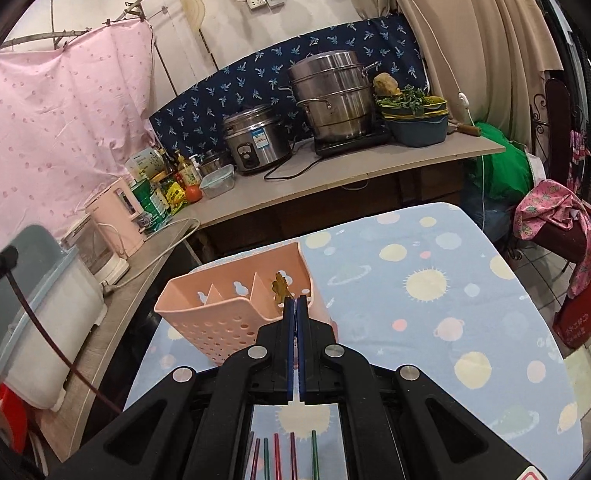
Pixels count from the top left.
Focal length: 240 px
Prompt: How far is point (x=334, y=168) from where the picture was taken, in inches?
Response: Depth: 28.0 in.

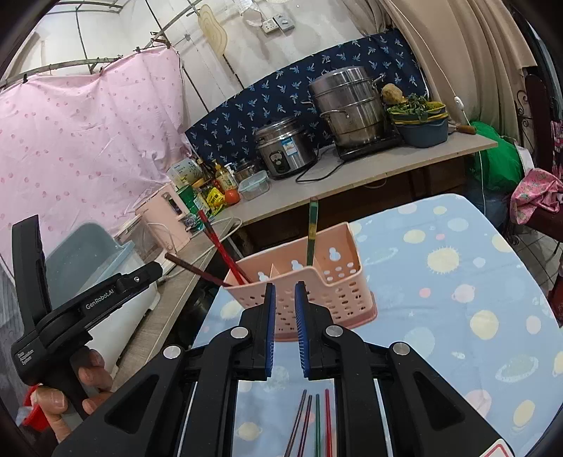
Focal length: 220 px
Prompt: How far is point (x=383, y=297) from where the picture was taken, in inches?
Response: Depth: 12.4 in.

